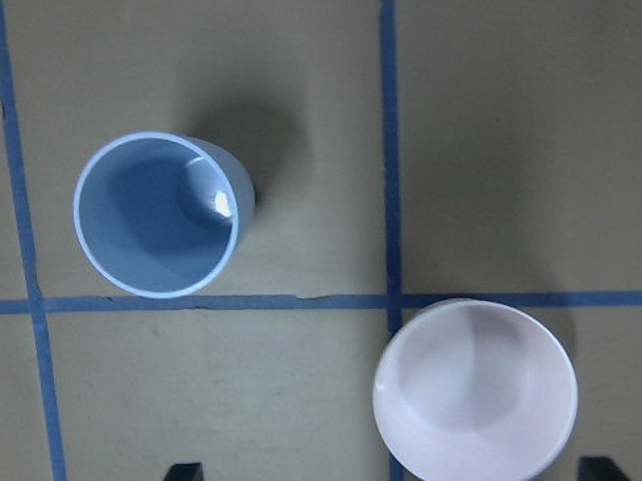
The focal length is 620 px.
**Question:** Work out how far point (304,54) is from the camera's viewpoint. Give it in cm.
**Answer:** 39 centimeters

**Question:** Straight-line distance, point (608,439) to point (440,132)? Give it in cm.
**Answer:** 25 centimeters

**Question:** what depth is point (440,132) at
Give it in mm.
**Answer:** 391 millimeters

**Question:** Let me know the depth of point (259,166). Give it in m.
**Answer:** 0.41 meters

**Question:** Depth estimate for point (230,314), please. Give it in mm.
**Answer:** 428 millimeters

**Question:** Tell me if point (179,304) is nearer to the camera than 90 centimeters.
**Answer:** Yes

